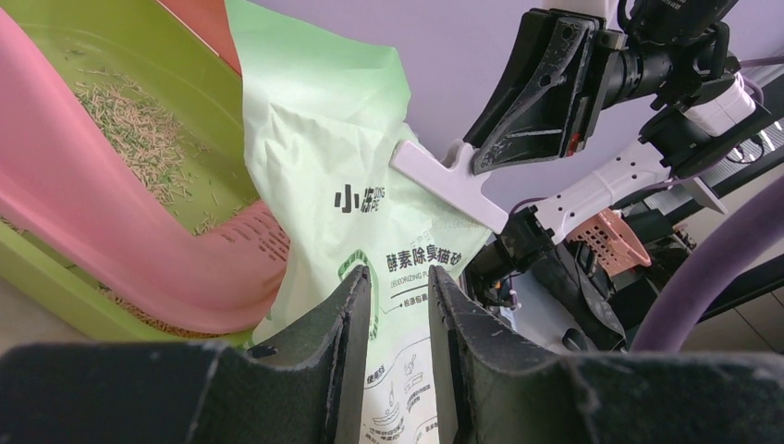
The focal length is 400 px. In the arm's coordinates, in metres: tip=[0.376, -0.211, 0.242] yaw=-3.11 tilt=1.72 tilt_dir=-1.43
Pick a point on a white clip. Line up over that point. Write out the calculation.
White clip: at (445, 178)
Going straight down, the gripper lands: below the image
Gap right in the image ≈ 0.052 m
Gap up in the image ≈ 0.132 m
Image right, in the arm's axes = (cos(yaw), sin(yaw)) = (cos(-3.11), sin(-3.11)) = (-1.000, -0.032)
Image up, in the arm's axes = (-sin(yaw), cos(yaw)) = (0.032, -1.000)
Move = gap right * image right + gap up * image up = 0.052 * (-1.000, -0.032) + 0.132 * (0.032, -1.000) = (-0.048, -0.134) m
Target = tip + move = (0.376, -0.211) + (-0.048, -0.134) = (0.328, -0.345) m
Length of the move = sqrt((-0.048)^2 + (-0.134)^2) = 0.142 m
Already lined up (within 0.02 m)? 0.142 >= 0.02, so no
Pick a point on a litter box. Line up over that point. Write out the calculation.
Litter box: at (91, 221)
Going straight down, the gripper lands: below the image
Gap right in the image ≈ -0.115 m
Gap up in the image ≈ 0.054 m
Image right, in the arm's axes = (cos(yaw), sin(yaw)) = (cos(-3.11), sin(-3.11)) = (-1.000, -0.032)
Image up, in the arm's axes = (-sin(yaw), cos(yaw)) = (0.032, -1.000)
Move = gap right * image right + gap up * image up = -0.115 * (-1.000, -0.032) + 0.054 * (0.032, -1.000) = (0.117, -0.050) m
Target = tip + move = (0.376, -0.211) + (0.117, -0.050) = (0.493, -0.261) m
Length of the move = sqrt(0.117^2 + (-0.050)^2) = 0.127 m
Already lined up (within 0.02 m)? 0.127 >= 0.02, so no
